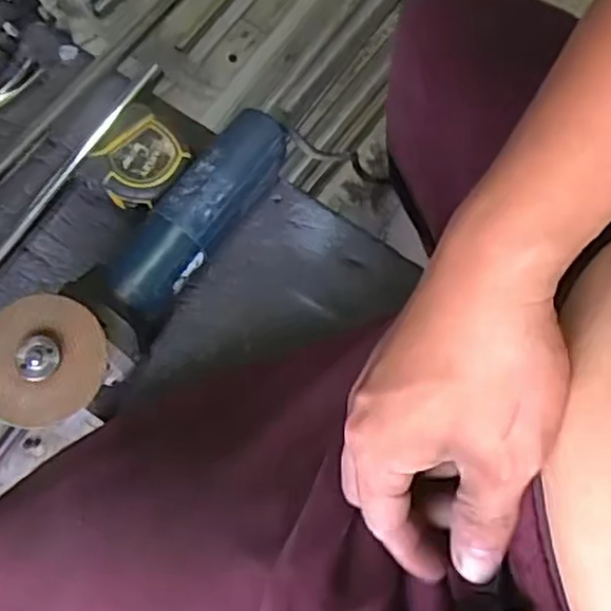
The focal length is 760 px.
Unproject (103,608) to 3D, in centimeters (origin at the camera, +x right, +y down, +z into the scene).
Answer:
(-11.9, 17.9, 45.1)

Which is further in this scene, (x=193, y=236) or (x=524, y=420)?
(x=193, y=236)

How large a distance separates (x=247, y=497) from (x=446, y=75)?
0.40 metres

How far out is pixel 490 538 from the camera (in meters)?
0.32

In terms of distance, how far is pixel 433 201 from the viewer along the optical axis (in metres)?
0.68

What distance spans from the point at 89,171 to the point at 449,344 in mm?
399

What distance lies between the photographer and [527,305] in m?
0.28

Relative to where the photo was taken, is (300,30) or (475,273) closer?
(475,273)

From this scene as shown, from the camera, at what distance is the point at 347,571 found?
14.17 inches

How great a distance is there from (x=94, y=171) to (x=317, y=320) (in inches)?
8.36

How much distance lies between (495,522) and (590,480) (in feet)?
0.15

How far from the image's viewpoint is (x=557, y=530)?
301mm

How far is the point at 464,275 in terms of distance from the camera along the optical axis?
0.943 feet

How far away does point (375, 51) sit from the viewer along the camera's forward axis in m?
1.11

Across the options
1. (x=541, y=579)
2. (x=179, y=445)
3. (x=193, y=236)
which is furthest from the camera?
(x=193, y=236)

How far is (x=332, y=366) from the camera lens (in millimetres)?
485

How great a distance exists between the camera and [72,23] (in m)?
1.09

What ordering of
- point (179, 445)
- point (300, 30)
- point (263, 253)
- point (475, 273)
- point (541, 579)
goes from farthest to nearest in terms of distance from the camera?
point (300, 30)
point (263, 253)
point (179, 445)
point (541, 579)
point (475, 273)

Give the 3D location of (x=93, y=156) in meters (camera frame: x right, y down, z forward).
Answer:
(-0.167, -0.117, 0.593)

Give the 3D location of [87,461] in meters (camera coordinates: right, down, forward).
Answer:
(-0.152, 0.108, 0.525)

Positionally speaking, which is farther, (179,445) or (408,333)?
(179,445)

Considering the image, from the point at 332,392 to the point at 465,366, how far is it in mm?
184
